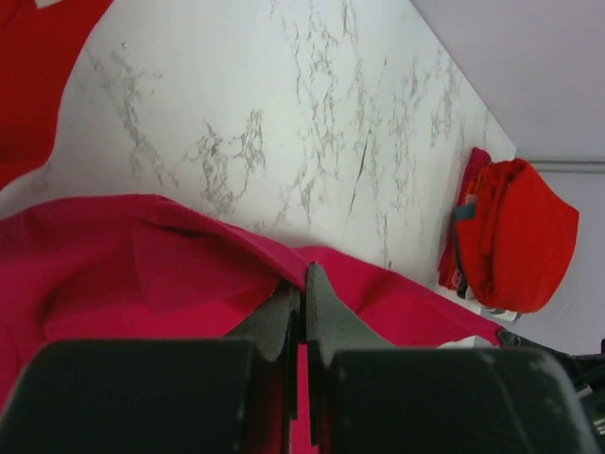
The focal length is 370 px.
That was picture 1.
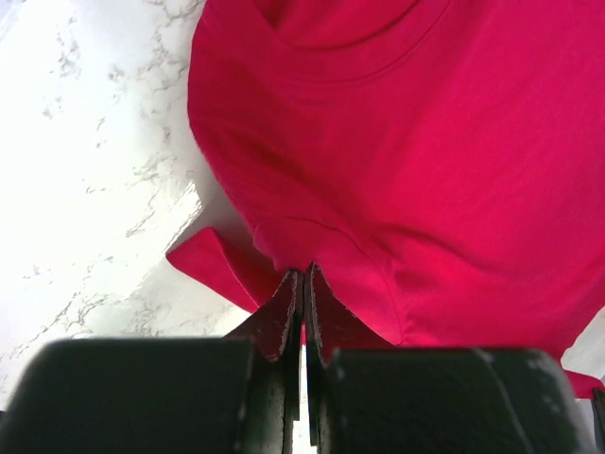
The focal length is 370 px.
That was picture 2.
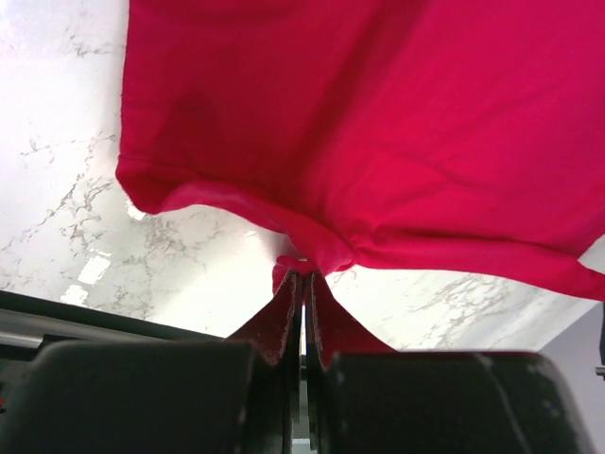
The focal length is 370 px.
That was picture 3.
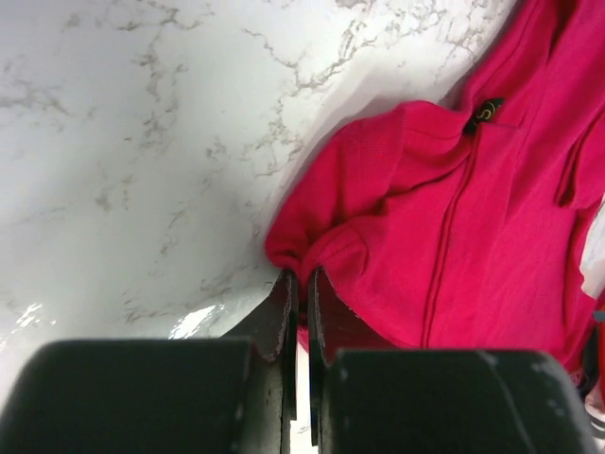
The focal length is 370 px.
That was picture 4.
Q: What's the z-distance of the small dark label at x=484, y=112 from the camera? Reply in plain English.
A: The small dark label at x=484, y=112 is at a depth of 185 mm.
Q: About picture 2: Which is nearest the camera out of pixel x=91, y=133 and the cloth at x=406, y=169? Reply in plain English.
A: From the camera's viewpoint, the closer of pixel x=91, y=133 and the cloth at x=406, y=169 is pixel x=91, y=133.
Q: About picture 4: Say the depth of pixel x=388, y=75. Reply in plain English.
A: The camera is separated from pixel x=388, y=75 by 147 mm.
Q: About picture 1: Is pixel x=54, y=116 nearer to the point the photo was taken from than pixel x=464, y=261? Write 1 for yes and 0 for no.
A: 1
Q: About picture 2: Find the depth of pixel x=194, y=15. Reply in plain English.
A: Measured from the camera, pixel x=194, y=15 is 173 mm away.
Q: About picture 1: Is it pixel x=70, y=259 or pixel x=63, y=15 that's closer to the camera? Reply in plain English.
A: Of the two, pixel x=70, y=259 and pixel x=63, y=15, the one nearest the camera is pixel x=63, y=15.
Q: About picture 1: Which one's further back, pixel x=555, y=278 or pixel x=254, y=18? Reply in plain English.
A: Looking at pixel x=555, y=278 and pixel x=254, y=18, the one further back is pixel x=555, y=278.
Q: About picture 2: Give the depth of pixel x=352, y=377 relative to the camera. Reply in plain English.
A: The camera depth at pixel x=352, y=377 is 32 mm.
